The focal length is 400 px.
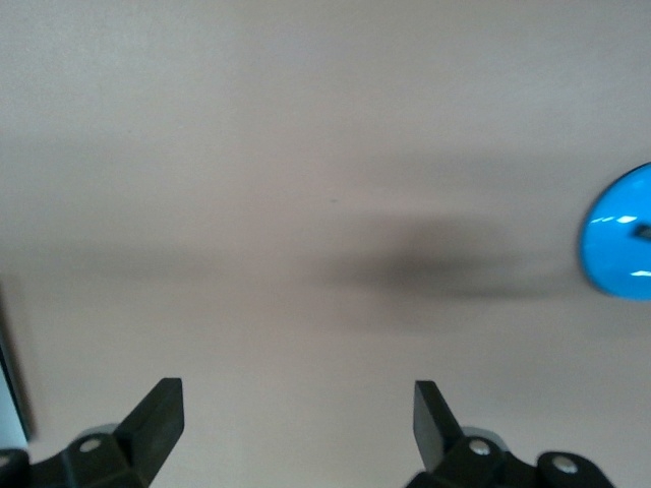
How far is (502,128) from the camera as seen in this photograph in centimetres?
33.8

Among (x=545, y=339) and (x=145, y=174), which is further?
(x=545, y=339)

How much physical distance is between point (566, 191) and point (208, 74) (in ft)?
1.085

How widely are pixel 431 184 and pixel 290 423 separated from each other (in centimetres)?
30.2

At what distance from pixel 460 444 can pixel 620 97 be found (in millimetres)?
360

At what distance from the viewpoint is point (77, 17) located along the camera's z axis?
0.301 meters

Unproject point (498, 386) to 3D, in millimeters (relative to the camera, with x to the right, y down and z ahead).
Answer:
(188, 156, 431)

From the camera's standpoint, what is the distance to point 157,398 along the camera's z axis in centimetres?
13.1

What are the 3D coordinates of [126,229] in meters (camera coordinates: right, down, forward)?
(-0.185, -0.015, 0.359)

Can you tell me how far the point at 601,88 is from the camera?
329 millimetres

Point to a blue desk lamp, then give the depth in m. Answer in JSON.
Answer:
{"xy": [620, 234], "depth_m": 0.362}

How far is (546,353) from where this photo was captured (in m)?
0.418

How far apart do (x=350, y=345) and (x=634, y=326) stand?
0.299 m

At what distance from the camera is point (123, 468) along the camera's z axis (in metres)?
0.097

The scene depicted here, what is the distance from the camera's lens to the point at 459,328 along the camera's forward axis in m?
0.405

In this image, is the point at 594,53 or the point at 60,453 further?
the point at 594,53

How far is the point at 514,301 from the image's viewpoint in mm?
396

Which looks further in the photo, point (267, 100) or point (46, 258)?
point (46, 258)
